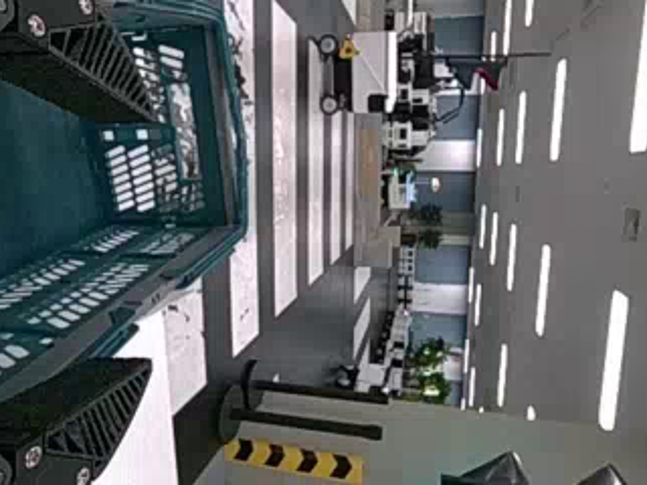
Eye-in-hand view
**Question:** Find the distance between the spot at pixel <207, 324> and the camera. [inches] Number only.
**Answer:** 88.2

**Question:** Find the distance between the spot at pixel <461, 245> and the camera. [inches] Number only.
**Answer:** 534.0

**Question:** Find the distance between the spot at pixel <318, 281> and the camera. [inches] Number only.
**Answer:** 179.9

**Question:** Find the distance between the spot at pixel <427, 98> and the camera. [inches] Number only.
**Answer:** 368.1

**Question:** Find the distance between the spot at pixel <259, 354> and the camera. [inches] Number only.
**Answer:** 118.7

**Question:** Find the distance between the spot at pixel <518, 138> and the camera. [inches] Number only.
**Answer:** 317.0

